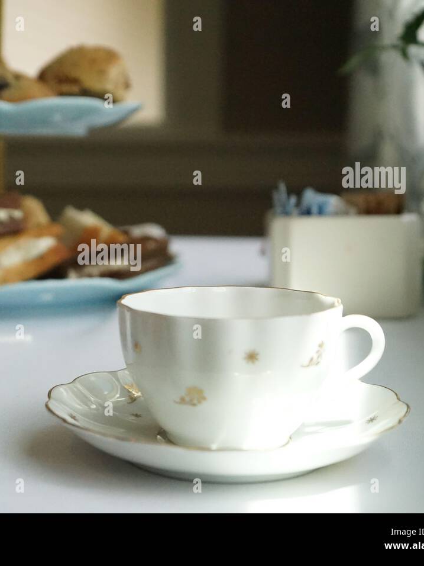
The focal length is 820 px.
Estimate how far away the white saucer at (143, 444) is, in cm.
39.4
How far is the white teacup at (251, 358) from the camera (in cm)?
37.1
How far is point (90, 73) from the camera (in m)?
0.901
